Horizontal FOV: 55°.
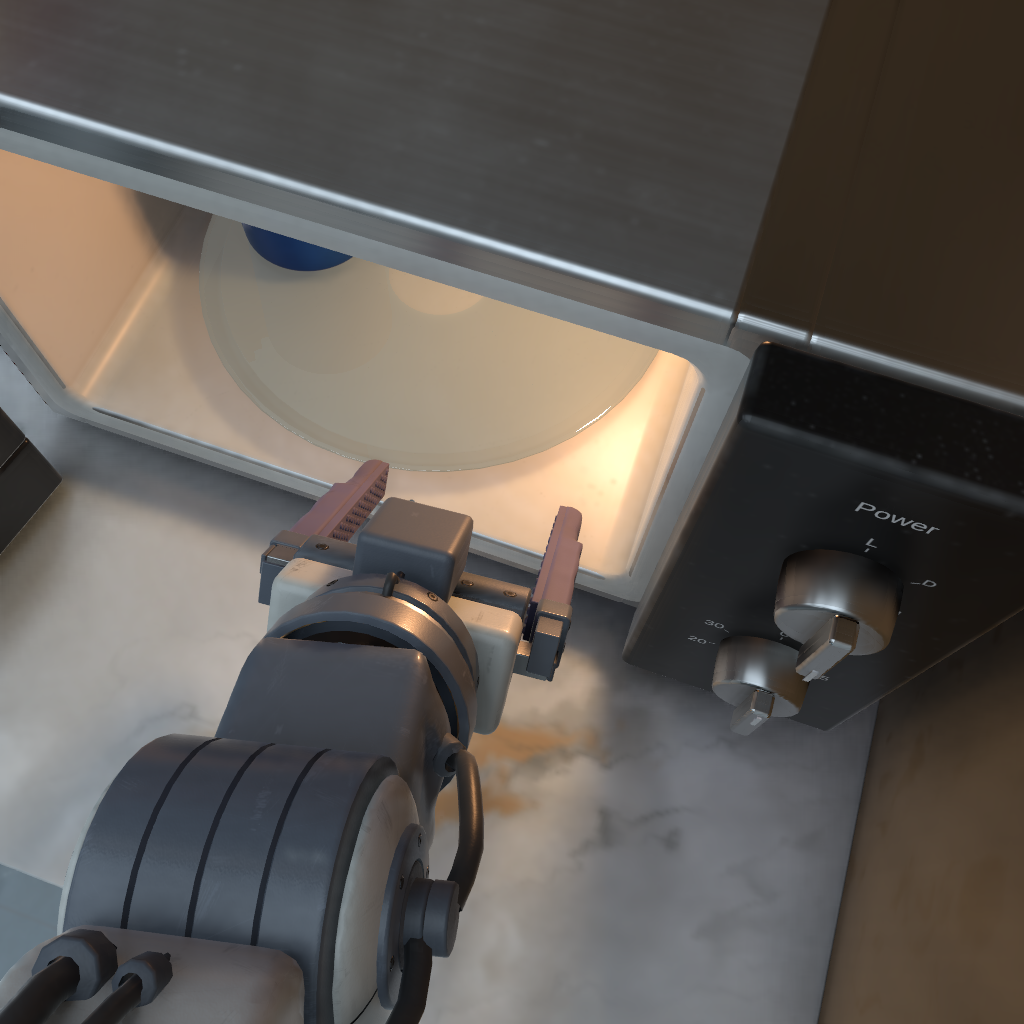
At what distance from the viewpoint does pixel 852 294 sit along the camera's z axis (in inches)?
11.38

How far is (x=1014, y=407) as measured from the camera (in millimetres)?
278

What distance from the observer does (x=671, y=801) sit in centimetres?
49.0

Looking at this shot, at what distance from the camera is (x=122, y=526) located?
542mm

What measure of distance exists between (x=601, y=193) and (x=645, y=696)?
290 millimetres

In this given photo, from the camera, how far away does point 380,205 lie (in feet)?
0.977

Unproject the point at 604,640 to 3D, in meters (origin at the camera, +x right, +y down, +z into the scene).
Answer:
(0.050, 0.069, 0.524)

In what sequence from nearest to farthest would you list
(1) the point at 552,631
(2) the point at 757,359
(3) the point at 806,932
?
(2) the point at 757,359 → (1) the point at 552,631 → (3) the point at 806,932

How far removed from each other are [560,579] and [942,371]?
0.514 feet

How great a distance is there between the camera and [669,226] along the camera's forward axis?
0.976ft

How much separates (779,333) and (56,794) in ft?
1.345

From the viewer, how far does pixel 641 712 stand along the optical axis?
508 millimetres

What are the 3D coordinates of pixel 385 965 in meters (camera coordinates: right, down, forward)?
(-0.025, 0.091, 0.196)

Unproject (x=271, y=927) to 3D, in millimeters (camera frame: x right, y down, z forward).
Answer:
(-46, 79, 185)

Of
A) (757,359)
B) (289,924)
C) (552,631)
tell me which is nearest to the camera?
(289,924)

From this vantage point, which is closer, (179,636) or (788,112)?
(788,112)

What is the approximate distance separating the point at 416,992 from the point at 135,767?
7.5 cm

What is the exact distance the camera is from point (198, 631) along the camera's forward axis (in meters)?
0.519

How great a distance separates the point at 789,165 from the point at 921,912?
286mm

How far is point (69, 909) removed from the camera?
0.191m

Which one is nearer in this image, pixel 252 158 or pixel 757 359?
pixel 757 359

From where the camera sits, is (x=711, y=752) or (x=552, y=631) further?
(x=711, y=752)

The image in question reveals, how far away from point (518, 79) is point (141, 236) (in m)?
0.298
